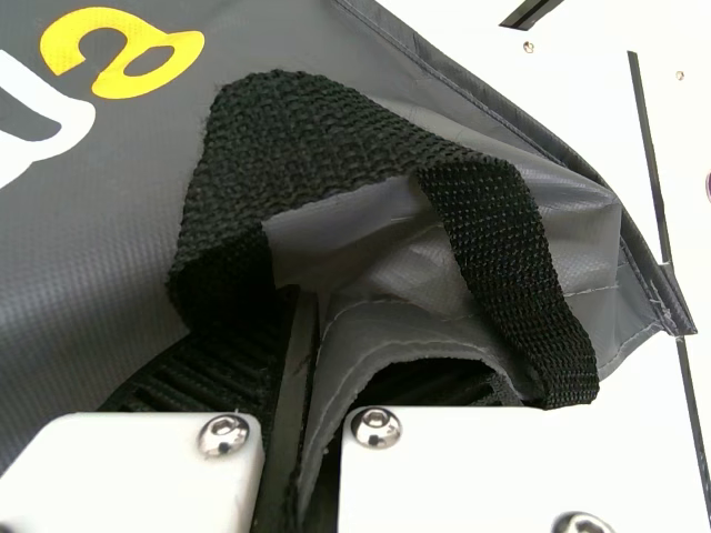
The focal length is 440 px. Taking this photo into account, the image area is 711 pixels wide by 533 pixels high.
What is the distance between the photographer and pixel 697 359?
0.491 meters

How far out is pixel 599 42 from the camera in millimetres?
494

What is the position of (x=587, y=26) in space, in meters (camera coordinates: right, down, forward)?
(0.264, -0.266, 0.489)

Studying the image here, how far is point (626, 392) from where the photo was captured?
44.5 cm

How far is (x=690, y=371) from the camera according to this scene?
1.591 ft

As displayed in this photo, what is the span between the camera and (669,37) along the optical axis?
547 millimetres

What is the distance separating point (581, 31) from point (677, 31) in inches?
6.94

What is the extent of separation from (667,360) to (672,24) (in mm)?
424

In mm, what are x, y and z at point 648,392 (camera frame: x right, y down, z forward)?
(312, 142, 457)

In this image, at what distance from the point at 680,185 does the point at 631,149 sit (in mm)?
88

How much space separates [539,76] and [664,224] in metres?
0.230

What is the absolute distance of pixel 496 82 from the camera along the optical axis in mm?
424

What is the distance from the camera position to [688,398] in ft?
1.572

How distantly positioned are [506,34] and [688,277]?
349mm

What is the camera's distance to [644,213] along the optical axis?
0.487 meters

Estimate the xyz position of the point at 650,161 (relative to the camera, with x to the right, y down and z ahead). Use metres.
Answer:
(0.346, -0.115, 0.504)

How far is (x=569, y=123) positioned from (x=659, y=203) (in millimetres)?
154

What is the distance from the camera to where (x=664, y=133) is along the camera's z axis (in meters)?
0.520
